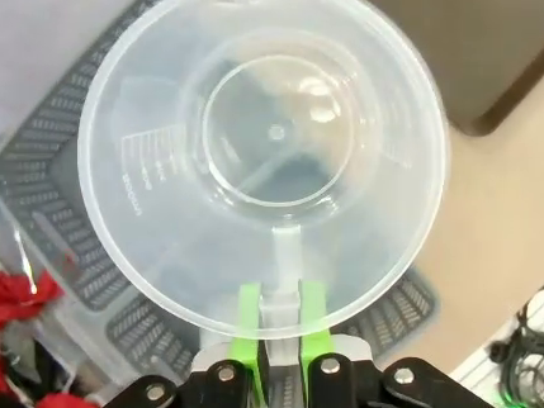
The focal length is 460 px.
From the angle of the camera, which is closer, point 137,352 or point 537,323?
point 137,352

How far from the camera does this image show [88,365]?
1.56 m

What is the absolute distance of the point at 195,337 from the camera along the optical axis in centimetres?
58.8

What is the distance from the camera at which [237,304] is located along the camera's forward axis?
0.13 metres

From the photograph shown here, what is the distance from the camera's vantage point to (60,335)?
1.55m

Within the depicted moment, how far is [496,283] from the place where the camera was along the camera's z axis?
55.4cm

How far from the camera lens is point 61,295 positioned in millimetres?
1571

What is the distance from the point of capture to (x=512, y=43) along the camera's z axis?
50.9 cm

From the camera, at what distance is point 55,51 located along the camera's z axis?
150.0 cm

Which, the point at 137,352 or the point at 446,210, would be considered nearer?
the point at 137,352

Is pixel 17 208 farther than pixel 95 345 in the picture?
No

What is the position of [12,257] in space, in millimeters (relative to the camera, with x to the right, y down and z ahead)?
(-1014, 220, 1602)

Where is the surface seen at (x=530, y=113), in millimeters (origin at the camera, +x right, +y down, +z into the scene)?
(335, -113, 522)

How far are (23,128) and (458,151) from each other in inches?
20.40

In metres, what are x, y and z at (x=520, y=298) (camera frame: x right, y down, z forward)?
(0.337, 0.129, 0.554)

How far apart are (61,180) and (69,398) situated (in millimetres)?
1201

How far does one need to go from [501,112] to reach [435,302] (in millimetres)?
246

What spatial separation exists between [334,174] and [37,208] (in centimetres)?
45.3

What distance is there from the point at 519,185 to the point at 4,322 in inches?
63.60

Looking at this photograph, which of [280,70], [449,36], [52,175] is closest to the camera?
[280,70]

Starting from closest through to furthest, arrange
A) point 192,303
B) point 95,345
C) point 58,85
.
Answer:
point 192,303, point 58,85, point 95,345

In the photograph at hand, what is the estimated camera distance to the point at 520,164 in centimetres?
53.2

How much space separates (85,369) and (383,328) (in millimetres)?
1408
